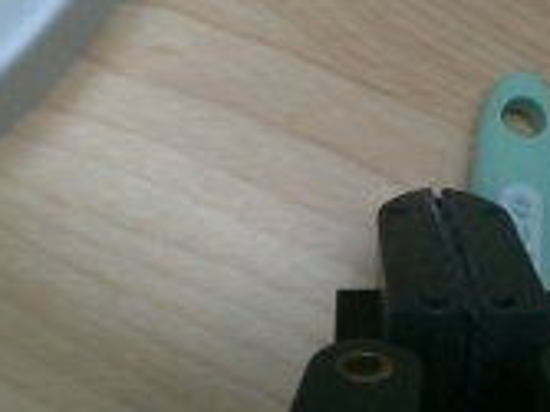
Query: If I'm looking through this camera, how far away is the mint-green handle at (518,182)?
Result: 9.8 centimeters.
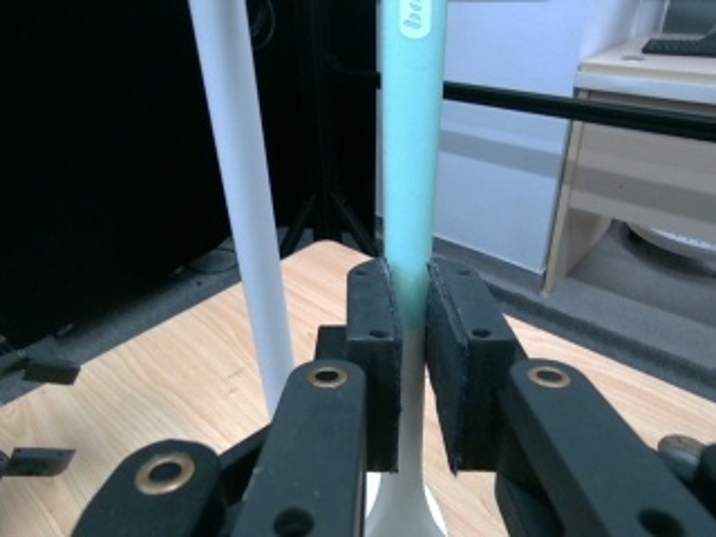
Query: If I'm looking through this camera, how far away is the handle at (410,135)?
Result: 8.7 centimeters.
